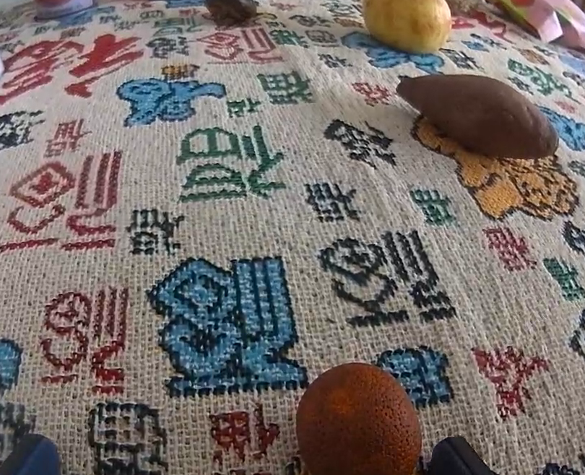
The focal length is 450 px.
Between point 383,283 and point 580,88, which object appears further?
point 580,88

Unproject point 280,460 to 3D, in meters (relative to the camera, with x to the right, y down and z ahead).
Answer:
(-0.002, 0.057, 0.104)

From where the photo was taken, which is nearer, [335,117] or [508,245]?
[508,245]

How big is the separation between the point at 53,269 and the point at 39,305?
0.62 inches

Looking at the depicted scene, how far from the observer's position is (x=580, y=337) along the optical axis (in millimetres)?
140

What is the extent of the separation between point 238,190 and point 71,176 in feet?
0.248

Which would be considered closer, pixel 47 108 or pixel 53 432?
pixel 53 432

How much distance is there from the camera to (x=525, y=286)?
6.08 inches

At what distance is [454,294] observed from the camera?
0.486 feet

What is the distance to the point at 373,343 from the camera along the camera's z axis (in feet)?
0.432

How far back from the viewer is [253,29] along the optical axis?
31.4 cm

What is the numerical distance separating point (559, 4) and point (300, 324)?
0.533 meters

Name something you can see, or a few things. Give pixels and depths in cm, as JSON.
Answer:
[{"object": "small dark fruit", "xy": [231, 4], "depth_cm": 31.1}, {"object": "brown sweet potato", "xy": [477, 115], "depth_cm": 19.9}, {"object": "yellow pear-like fruit", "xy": [408, 15], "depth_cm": 27.9}, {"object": "small dark-orange mandarin", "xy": [357, 430], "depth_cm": 8.7}]

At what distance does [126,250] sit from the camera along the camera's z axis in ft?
0.493

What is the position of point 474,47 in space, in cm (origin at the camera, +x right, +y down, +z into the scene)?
(16.4, -17.5, 35.2)

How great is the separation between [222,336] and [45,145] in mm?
145

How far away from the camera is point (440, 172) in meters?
0.199

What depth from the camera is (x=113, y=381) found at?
0.114 metres
